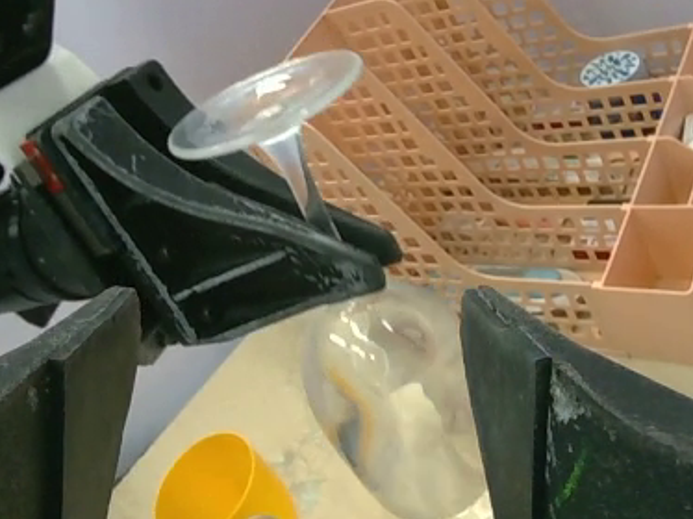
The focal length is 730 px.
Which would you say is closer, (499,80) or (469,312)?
(469,312)

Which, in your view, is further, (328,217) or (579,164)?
(579,164)

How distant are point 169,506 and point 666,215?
428 millimetres

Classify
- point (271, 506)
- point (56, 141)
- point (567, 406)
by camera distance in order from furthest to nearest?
point (271, 506), point (56, 141), point (567, 406)

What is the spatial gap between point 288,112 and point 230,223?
0.167 feet

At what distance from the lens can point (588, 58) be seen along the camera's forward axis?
2.517ft

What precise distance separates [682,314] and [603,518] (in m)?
0.489

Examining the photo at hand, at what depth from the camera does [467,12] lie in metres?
0.708

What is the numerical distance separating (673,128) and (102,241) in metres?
0.555

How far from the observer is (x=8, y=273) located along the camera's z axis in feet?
0.979

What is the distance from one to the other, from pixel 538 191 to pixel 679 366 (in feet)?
0.766

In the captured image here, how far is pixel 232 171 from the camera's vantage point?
10.49 inches

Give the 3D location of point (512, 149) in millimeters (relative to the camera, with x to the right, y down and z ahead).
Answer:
(160, -108, 712)

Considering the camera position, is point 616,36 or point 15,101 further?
point 616,36

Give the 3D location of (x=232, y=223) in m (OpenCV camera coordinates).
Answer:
(-0.040, -0.013, 0.253)

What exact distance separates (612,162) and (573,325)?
0.540 feet

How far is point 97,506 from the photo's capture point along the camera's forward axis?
0.391 feet

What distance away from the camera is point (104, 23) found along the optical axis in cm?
71.7

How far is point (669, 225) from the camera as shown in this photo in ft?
1.896

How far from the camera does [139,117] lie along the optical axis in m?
0.265

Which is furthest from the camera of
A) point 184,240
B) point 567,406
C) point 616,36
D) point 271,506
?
point 616,36

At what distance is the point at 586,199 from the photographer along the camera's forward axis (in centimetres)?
71.8

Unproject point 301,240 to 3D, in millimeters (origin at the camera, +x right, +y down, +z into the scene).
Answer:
(-16, -7, 253)
